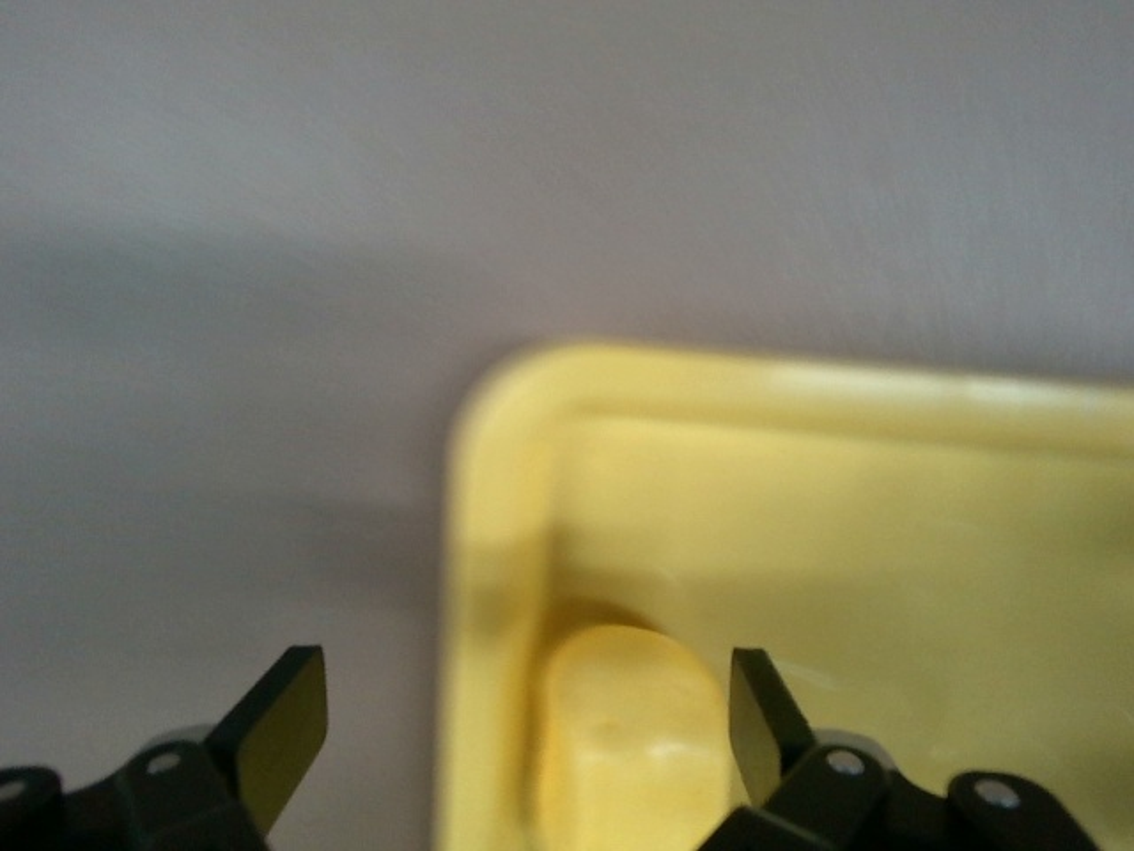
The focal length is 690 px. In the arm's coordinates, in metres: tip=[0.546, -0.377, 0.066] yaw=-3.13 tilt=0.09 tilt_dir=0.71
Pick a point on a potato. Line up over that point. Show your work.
Potato: at (624, 731)
Where the gripper would land: (558, 578)
Error right in the picture ≈ 0.023 m
Error up in the picture ≈ -0.035 m
Picture right, in the arm's axes = (cos(yaw), sin(yaw)) = (cos(-3.13), sin(-3.13)) = (-1.000, -0.012)
Picture up, in the arm's axes = (-sin(yaw), cos(yaw)) = (0.012, -1.000)
Move = error right × picture right + error up × picture up = 0.023 × (-1.000, -0.012) + (-0.035) × (0.012, -1.000) = (-0.023, 0.035) m
Target = tip + move = (0.546, -0.377) + (-0.023, 0.035) = (0.523, -0.342) m
Distance to move = √((-0.023)² + 0.035²) = 0.042 m
Lined up before moving (within 0.02 m)? 0.042 ≥ 0.02, so no
